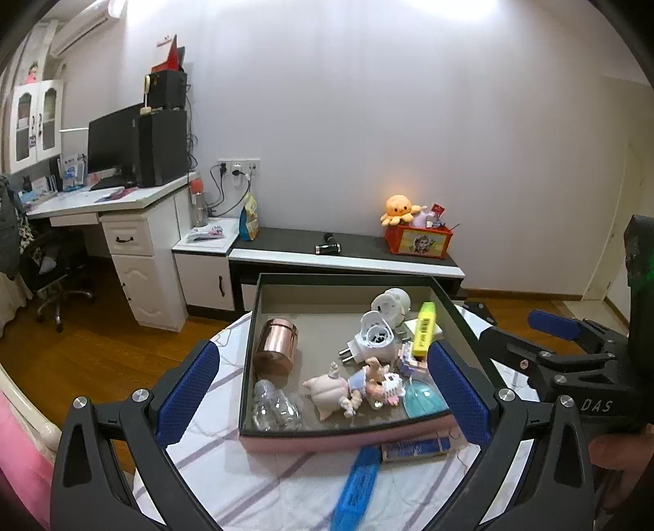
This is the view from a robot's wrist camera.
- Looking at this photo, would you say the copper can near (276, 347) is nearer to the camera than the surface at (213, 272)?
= Yes
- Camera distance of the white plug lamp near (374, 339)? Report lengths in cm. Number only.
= 28.1
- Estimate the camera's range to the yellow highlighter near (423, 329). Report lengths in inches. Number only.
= 12.0
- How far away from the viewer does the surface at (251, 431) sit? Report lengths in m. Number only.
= 0.165
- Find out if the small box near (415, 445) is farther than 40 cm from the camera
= No
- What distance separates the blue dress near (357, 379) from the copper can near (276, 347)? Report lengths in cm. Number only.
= 9.1
